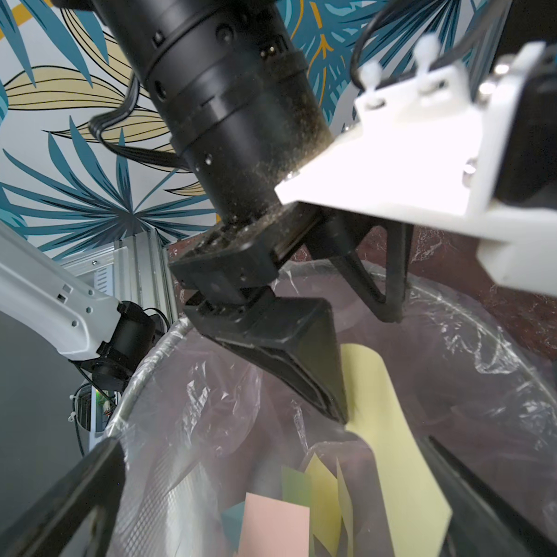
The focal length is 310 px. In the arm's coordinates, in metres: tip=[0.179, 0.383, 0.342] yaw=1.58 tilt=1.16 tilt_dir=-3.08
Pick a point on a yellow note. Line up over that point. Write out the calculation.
Yellow note: at (417, 507)
Where the gripper would land: (296, 513)
Offset right in the image ≈ 0.042 m
Offset up in the image ≈ -0.012 m
Image right, in the arm's axes = (cos(yaw), sin(yaw)) = (cos(1.58), sin(1.58)) = (-0.009, 1.000)
Image up, in the arm's axes = (-sin(yaw), cos(yaw)) = (-1.000, -0.009)
Move = offset right × image right + offset up × image up = 0.042 × (-0.009, 1.000) + (-0.012) × (-1.000, -0.009) = (0.012, 0.042) m
Goal = tip + move = (0.179, 0.383) + (0.012, 0.042) = (0.191, 0.425) m
Length of the move = √(0.012² + 0.042²) = 0.044 m
Lined up to begin with (within 0.02 m)? 0.044 ≥ 0.02, so no
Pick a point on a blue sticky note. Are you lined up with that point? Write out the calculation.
Blue sticky note: at (231, 517)
Where the gripper would land: (296, 513)
Offset right in the image ≈ -0.048 m
Offset up in the image ≈ -0.003 m
Image right, in the arm's axes = (cos(yaw), sin(yaw)) = (cos(1.58), sin(1.58)) = (-0.009, 1.000)
Image up, in the arm's axes = (-sin(yaw), cos(yaw)) = (-1.000, -0.009)
Move = offset right × image right + offset up × image up = -0.048 × (-0.009, 1.000) + (-0.003) × (-1.000, -0.009) = (0.003, -0.048) m
Goal = tip + move = (0.179, 0.383) + (0.003, -0.048) = (0.182, 0.335) m
Length of the move = √(0.003² + (-0.048)²) = 0.048 m
Lined up (within 0.02 m)? 0.048 ≥ 0.02, so no
